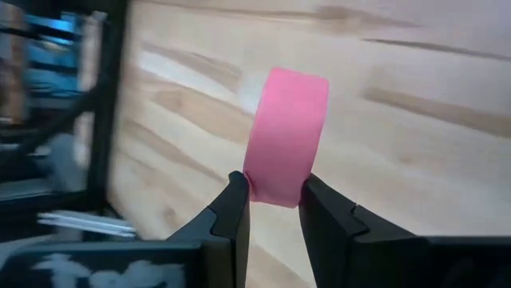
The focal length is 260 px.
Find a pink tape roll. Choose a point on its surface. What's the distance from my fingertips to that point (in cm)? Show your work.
Where the fingertips would meet: at (279, 187), depth ≈ 10.9 cm
Pink tape roll: at (291, 109), depth ≈ 9.4 cm
Ahead = object depth - fingertip depth = 9.4 - 10.9 = -1.5 cm
Right of the fingertips ≈ 0.3 cm
Down from the fingertips ≈ -3.1 cm
Straight-line distance = sqrt(ahead^2 + right^2 + down^2) = sqrt((-1.5)^2 + 0.3^2 + (-3.1)^2) = 3.5 cm
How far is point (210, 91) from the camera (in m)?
0.32
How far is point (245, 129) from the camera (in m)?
0.29
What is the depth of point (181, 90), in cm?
35.5
